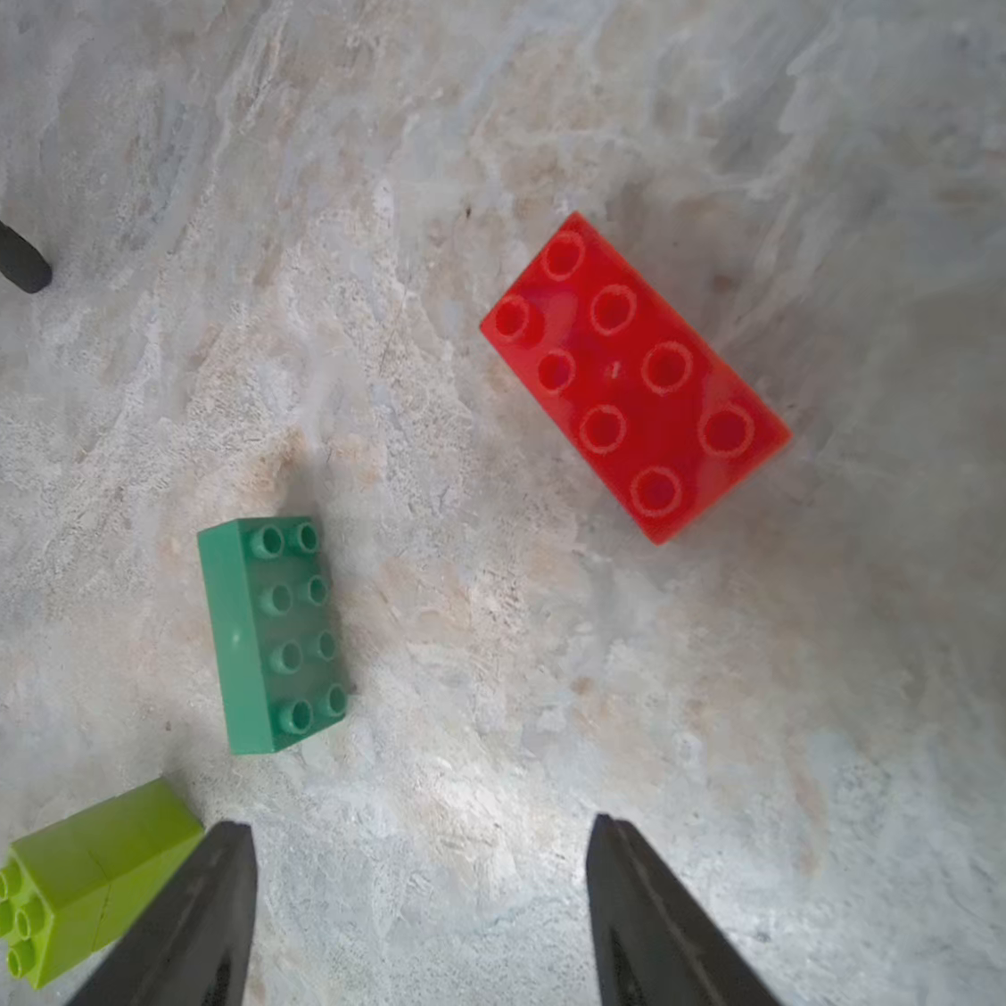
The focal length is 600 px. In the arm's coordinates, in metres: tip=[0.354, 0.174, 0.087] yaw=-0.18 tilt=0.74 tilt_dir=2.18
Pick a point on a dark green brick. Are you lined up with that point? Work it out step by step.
Dark green brick: pixel (276, 634)
Where the gripper would land if lowered vertically: (573, 721)
Error right in the image ≈ -0.081 m
Error up in the image ≈ 0.017 m
Image right, in the arm's axes = (cos(yaw), sin(yaw)) = (cos(-0.18), sin(-0.18)) = (0.984, -0.179)
Image up, in the arm's axes = (-sin(yaw), cos(yaw)) = (0.179, 0.984)
Move = error right · image right + error up · image up = -0.081 · (0.984, -0.179) + 0.017 · (0.179, 0.984) = (-0.077, 0.031) m
New position = tip + move = (0.354, 0.174) + (-0.077, 0.031) = (0.277, 0.205) m
Length of the move = √((-0.077)² + 0.031²) = 0.083 m
Lined up (within 0.02 m)? 0.083 ≥ 0.02, so no
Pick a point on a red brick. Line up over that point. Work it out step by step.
Red brick: pixel (633, 375)
Where the gripper would land if lowered vertically: (573, 721)
Error right in the image ≈ 0.021 m
Error up in the image ≈ 0.077 m
Image right, in the arm's axes = (cos(yaw), sin(yaw)) = (cos(-0.18), sin(-0.18)) = (0.984, -0.179)
Image up, in the arm's axes = (-sin(yaw), cos(yaw)) = (0.179, 0.984)
Move = error right · image right + error up · image up = 0.021 · (0.984, -0.179) + 0.077 · (0.179, 0.984) = (0.034, 0.072) m
New position = tip + move = (0.354, 0.174) + (0.034, 0.072) = (0.388, 0.246) m
Length of the move = √(0.034² + 0.072²) = 0.080 m
Lined up before the move (within 0.02 m)? 0.080 ≥ 0.02, so no
